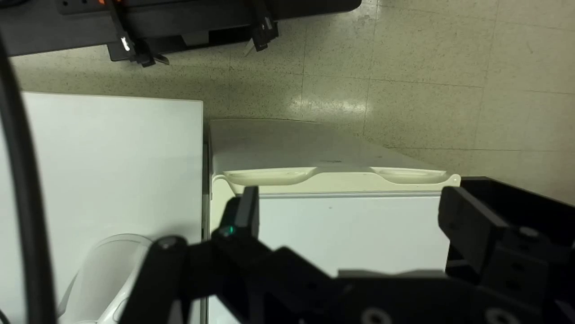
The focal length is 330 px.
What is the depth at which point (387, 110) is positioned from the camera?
1437 mm

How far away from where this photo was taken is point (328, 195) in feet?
1.846

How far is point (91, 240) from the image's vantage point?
1.956 ft

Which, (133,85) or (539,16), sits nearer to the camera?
(133,85)

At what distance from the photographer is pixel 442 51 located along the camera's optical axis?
1.433 metres

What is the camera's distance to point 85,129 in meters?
0.548

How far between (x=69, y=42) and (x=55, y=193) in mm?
257

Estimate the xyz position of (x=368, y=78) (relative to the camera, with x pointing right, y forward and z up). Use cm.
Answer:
(33.6, 138.3, 35.6)

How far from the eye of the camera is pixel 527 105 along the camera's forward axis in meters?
1.596

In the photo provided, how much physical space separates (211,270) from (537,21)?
1.935 m

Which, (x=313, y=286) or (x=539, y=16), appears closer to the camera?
(x=313, y=286)

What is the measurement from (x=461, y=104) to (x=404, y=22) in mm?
466

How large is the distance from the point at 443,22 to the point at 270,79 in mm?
785

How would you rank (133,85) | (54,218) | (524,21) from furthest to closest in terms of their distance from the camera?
(524,21) > (133,85) > (54,218)

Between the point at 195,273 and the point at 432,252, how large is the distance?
2.047ft

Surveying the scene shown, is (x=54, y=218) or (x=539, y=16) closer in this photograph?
(x=54, y=218)

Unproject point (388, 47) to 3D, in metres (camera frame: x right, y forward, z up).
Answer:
(0.415, 1.373, 0.481)

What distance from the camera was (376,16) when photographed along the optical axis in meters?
1.332

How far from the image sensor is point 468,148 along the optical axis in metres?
1.579

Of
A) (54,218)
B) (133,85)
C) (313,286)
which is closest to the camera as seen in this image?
(313,286)

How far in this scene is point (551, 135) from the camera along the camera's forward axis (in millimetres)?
1670

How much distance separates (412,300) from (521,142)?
1922mm

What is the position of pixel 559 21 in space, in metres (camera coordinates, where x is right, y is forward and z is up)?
(1.253, 1.528, 0.657)
